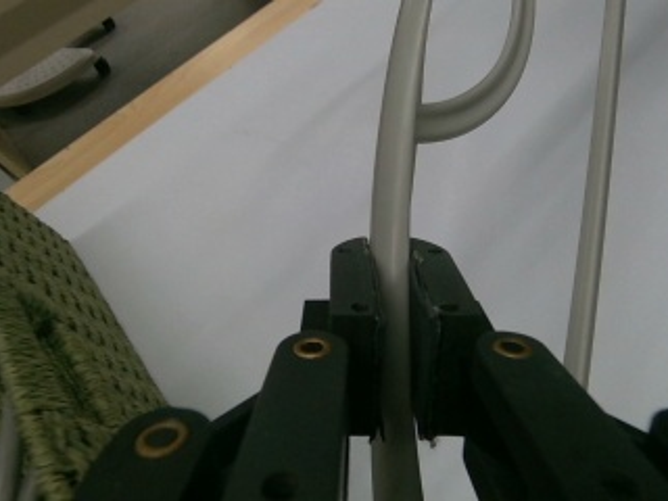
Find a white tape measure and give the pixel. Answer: White tape measure not visible.
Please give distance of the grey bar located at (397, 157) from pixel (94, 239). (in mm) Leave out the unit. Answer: 347
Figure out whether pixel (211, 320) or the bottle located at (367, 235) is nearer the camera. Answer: Not visible.
